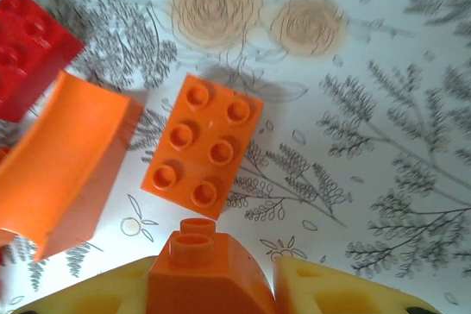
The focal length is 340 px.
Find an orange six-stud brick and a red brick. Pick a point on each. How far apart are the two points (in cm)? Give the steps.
Orange six-stud brick: at (203, 144), depth ≈ 12.6 cm
Red brick: at (6, 54), depth ≈ 13.5 cm
Gap across the image ≈ 8.8 cm
Depth gap = 13.5 - 12.6 = 0.9 cm
Straight-line distance = sqrt(gap across the image^2 + depth gap^2) = sqrt(8.8^2 + 0.9^2) = 8.8 cm
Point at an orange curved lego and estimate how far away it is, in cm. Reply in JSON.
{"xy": [209, 295], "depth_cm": 6.8}
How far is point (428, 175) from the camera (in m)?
0.137
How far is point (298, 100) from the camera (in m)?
0.144
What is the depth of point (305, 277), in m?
0.076
